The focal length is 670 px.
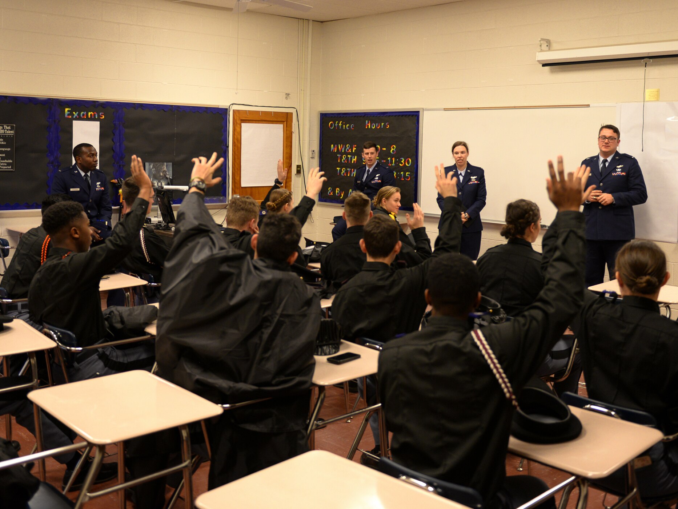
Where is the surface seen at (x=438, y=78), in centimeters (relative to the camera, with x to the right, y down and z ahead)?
(115, -203, 770)

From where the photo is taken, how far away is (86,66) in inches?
280

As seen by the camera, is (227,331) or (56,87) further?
(56,87)

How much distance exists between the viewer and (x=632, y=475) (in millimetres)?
2063

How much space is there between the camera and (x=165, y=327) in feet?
7.71

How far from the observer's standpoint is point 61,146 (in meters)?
7.03

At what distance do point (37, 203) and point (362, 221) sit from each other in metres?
4.31

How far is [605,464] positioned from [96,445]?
1.40 metres

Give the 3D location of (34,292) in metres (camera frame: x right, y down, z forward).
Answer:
(-1.47, 0.18, 3.24)

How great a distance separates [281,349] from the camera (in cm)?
237

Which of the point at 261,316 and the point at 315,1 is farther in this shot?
the point at 315,1

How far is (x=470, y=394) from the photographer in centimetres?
181

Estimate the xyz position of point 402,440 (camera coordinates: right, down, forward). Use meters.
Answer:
(0.18, 0.53, 1.92)

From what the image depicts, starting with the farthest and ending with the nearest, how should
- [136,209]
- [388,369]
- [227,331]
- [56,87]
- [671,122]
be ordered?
[56,87] > [671,122] > [136,209] > [227,331] > [388,369]

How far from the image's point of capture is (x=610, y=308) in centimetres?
242

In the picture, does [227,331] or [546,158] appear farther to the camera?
[546,158]

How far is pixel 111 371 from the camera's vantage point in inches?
129

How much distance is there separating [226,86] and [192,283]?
6404 millimetres

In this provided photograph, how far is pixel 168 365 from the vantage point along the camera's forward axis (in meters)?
2.43

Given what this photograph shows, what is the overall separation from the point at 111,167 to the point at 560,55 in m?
4.83

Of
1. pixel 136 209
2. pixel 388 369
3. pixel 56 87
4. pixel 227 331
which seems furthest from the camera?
pixel 56 87

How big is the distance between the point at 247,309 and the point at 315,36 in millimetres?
7369

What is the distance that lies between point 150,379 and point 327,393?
2292 mm
